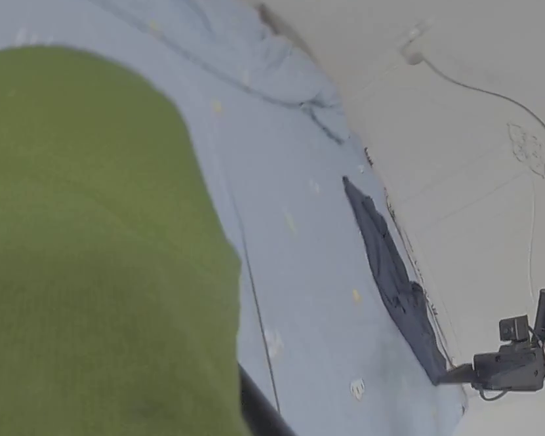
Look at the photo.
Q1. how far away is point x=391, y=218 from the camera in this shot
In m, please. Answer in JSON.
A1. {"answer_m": 1.32}

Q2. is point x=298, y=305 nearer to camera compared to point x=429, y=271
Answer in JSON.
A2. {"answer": true}

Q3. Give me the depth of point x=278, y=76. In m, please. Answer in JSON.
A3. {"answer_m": 0.83}

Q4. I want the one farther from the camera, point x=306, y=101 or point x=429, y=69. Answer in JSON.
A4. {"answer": "point x=429, y=69"}

